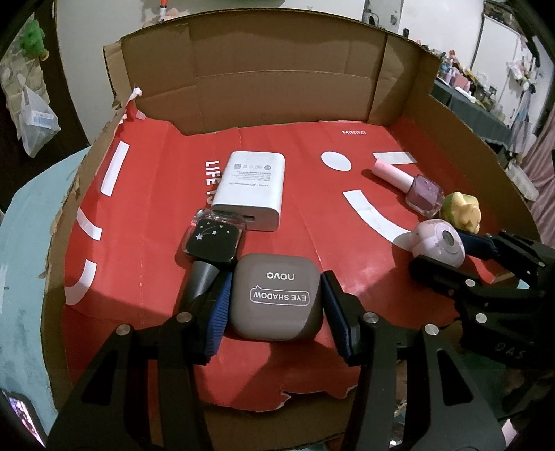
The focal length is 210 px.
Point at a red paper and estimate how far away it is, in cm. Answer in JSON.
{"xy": [145, 274], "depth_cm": 11.0}
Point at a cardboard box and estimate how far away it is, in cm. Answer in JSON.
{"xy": [263, 86], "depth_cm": 19.2}
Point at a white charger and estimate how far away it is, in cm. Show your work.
Location: (251, 189)
Opposite edges: (216, 187), (282, 193)
Size in the image = √((282 - 216)² + (193 - 187)²) = 66 px
Actual size ≈ 4.4 cm
Depth = focal length × actual size / size in the image = 210 × 4.4 / 66 = 14.0 cm
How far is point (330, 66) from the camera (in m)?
0.184
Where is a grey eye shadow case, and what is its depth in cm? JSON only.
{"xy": [276, 296], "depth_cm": 10.2}
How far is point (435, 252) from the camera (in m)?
0.116
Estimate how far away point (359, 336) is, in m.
0.068
